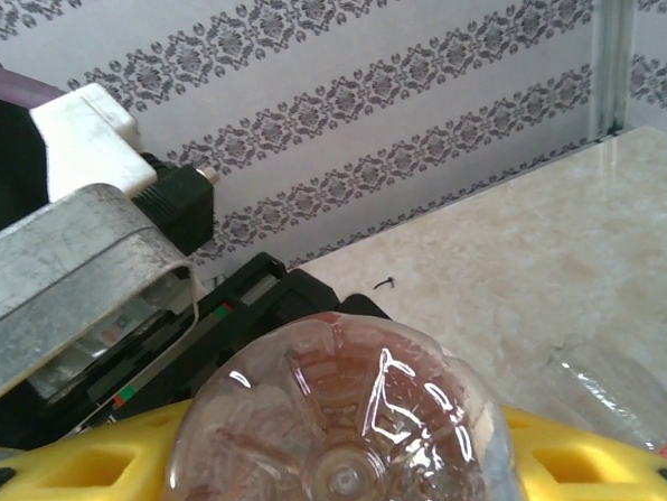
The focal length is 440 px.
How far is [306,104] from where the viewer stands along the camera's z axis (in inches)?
25.65

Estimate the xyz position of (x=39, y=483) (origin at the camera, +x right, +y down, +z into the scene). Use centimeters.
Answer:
(-4.1, 3.2, 6.1)

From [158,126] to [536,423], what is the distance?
0.647 meters

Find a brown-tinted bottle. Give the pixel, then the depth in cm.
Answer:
(341, 419), 7.0 cm

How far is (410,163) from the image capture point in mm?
744

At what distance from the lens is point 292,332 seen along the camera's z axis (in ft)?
0.261

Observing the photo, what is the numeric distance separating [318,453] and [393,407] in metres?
0.013

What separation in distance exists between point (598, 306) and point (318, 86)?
46.4 centimetres

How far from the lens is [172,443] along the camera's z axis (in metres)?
0.072

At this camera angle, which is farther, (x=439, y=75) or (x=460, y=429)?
(x=439, y=75)

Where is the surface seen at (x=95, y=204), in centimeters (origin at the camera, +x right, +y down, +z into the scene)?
(-4.1, -0.8, 7.5)

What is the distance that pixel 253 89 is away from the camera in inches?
24.48

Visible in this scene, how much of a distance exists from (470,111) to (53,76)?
1.970 ft

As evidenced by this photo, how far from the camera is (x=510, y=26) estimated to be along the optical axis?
64.9cm

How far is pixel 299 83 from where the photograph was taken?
0.632 m

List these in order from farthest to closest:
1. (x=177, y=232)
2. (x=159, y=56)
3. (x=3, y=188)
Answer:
(x=159, y=56), (x=3, y=188), (x=177, y=232)

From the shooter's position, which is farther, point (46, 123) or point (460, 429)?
point (46, 123)

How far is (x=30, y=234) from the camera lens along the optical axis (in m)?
0.071
